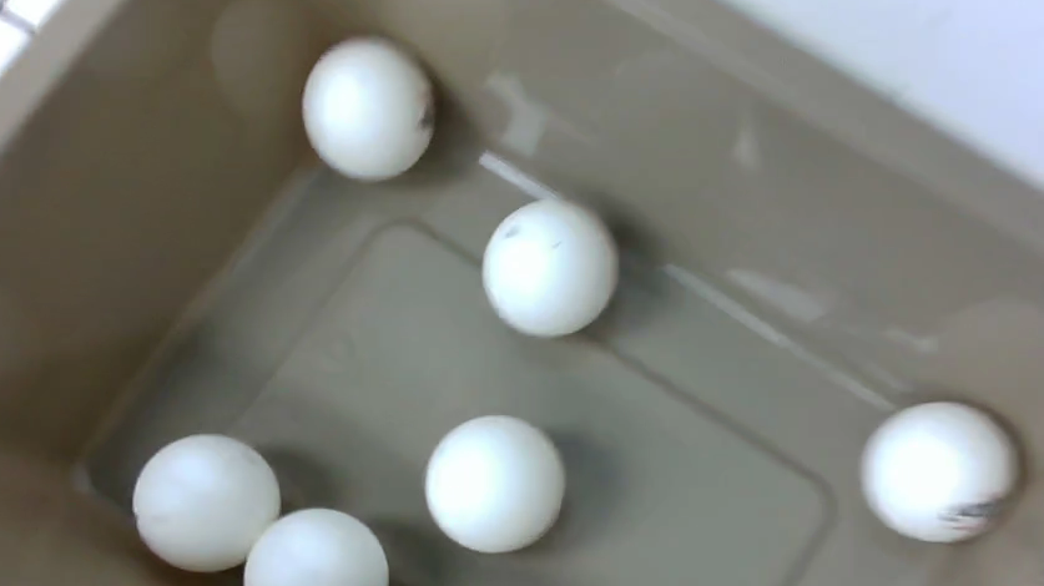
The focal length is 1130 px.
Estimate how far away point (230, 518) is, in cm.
28.3
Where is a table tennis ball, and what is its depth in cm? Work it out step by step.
Location: (206, 495)
Edge pixels: (161, 558), (245, 444)
Size in pixels = √((245 − 161)² + (558 − 444)²) = 142 px
Real size ≈ 3.5 cm
Distance = focal length × real size / size in pixels = 1130 × 3.5 / 142 = 27.9 cm
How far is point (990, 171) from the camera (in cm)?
24.9
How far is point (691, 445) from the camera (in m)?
0.31
